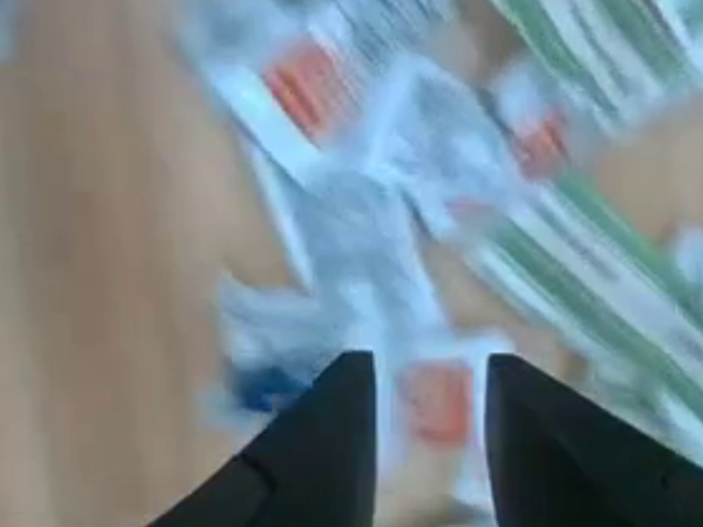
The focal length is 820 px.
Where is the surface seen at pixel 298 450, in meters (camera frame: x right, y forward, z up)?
(-0.005, 0.076, -0.017)

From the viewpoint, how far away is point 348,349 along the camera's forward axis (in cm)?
20.5

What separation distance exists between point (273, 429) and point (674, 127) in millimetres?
167

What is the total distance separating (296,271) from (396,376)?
38mm

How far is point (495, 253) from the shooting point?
8.04 inches

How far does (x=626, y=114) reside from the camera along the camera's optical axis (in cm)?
20.6

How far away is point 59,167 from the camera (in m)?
0.18

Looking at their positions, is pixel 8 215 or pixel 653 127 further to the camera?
pixel 653 127

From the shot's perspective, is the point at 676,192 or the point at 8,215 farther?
the point at 676,192

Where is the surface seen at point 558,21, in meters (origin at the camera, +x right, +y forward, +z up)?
(0.051, 0.197, 0.059)

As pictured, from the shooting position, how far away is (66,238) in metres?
0.19

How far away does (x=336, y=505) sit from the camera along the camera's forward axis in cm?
6.6

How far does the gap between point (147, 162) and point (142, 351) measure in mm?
45

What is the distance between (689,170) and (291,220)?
0.352 feet

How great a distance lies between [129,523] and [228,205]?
0.270 feet

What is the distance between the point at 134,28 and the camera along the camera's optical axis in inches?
7.24

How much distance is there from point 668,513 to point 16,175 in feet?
0.53

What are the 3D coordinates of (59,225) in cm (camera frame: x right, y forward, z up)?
(-6.7, 18.7, 0.9)

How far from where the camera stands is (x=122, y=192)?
189 mm

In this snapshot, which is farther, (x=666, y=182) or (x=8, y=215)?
(x=666, y=182)

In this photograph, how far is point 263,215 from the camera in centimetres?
19.5
